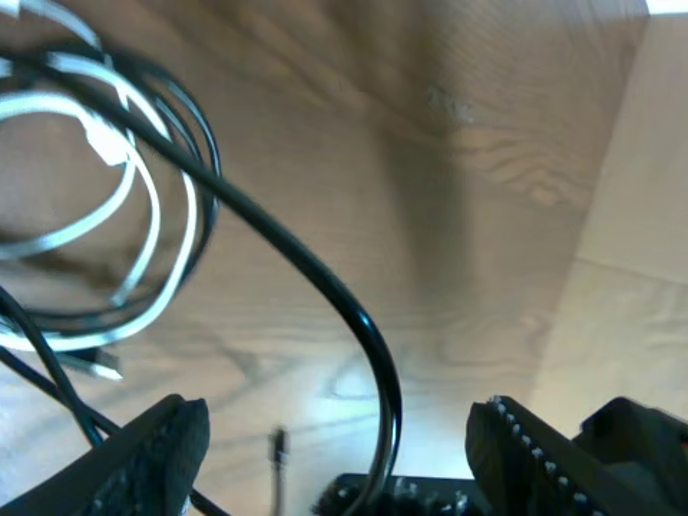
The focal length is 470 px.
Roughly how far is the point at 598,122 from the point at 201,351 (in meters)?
0.717

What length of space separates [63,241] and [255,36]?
14.8cm

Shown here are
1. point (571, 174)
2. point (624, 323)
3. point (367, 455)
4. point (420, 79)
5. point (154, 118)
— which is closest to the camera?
point (154, 118)

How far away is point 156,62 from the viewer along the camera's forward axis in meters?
0.222

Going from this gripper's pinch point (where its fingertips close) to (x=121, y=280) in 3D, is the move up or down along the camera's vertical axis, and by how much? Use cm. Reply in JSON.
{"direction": "up", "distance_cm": 2.2}

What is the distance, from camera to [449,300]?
1.696 feet

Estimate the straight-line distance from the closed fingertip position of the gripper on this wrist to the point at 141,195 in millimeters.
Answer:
184

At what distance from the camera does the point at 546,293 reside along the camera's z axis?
76.2 cm

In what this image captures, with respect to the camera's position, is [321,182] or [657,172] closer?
[321,182]

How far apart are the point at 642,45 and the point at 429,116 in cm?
61.2

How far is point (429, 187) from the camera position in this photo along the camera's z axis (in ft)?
1.403

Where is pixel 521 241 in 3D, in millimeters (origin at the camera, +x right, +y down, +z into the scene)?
(236, -22, 622)

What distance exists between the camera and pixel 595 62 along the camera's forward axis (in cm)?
65.4

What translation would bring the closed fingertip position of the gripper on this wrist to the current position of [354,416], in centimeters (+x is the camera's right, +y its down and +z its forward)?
(1.2, 11.5, 34.2)

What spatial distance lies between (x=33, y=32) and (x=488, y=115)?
0.396 metres

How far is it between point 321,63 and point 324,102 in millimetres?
24

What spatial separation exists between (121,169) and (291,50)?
124mm

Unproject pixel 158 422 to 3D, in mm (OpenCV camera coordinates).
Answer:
(-33, 29, 81)

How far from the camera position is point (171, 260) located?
25.6cm

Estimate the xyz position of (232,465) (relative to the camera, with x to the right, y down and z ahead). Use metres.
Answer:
(-0.081, 0.150, 0.335)

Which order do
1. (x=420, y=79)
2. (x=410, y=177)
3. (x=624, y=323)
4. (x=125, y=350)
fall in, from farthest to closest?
(x=624, y=323) > (x=410, y=177) > (x=420, y=79) > (x=125, y=350)

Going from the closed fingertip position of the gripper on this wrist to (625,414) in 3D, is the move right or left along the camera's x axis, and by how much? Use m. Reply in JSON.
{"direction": "right", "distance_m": 0.080}

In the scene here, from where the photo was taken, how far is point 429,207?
43.7 cm

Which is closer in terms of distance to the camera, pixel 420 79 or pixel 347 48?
pixel 347 48

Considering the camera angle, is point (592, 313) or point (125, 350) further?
point (592, 313)

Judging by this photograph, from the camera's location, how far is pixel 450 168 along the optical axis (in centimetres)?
44.6

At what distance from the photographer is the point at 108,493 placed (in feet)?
0.209
